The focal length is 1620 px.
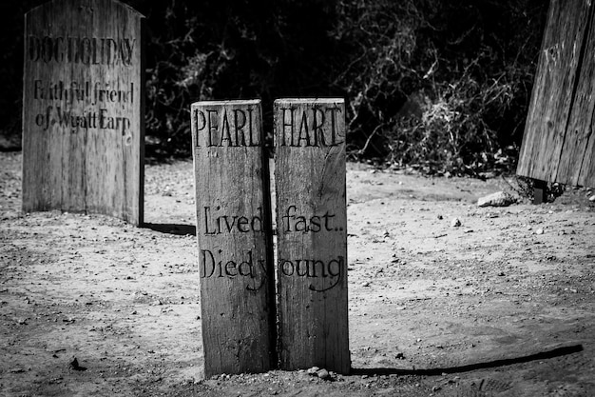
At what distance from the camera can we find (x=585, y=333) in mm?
8522

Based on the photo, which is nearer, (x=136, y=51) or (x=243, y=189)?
(x=243, y=189)

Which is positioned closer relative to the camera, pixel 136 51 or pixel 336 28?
pixel 136 51

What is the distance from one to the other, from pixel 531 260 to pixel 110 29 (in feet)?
17.9

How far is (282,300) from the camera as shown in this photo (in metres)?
7.82

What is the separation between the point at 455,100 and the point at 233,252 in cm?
1344

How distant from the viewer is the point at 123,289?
38.6 ft

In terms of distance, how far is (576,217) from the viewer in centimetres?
1418

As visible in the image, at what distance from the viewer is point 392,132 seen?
22.3 metres

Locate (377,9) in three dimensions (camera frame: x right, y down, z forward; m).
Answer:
(1.11, -2.59, 22.27)

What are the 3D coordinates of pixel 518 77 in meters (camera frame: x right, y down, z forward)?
(2.81, -1.53, 20.57)

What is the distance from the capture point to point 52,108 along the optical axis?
16.2 m

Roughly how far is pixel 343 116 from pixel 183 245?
23.0ft

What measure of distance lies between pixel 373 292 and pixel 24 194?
6.20 meters

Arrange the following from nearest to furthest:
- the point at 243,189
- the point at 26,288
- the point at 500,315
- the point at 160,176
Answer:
the point at 243,189, the point at 500,315, the point at 26,288, the point at 160,176

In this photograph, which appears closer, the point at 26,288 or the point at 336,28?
the point at 26,288

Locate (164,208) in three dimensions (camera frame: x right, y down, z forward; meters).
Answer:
(-1.48, 0.11, 18.04)

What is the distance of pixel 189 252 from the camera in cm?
1395

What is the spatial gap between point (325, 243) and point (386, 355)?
1197 mm

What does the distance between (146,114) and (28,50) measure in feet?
25.6

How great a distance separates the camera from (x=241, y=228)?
7.77 m

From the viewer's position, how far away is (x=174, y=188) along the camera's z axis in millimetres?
20086

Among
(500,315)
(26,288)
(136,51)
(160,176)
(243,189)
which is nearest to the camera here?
(243,189)
